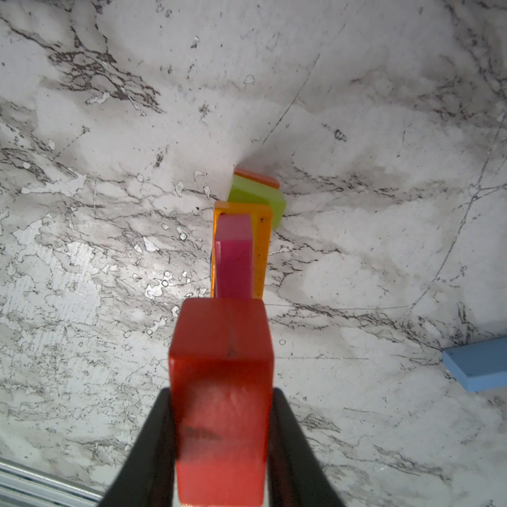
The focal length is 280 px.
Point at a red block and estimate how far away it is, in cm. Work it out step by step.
Position in the image: (219, 356)
Edge pixels: (171, 402), (271, 402)
Apparent size = 271 − 171 = 100 px
Actual size ≈ 2.8 cm
Distance from the camera = focal length × actual size ÷ apparent size = 280 × 2.8 ÷ 100 = 7.8 cm
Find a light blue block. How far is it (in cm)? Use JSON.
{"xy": [504, 361], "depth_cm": 21.1}
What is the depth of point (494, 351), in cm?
22.0
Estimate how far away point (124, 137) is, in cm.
18.1
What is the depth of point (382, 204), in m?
0.191
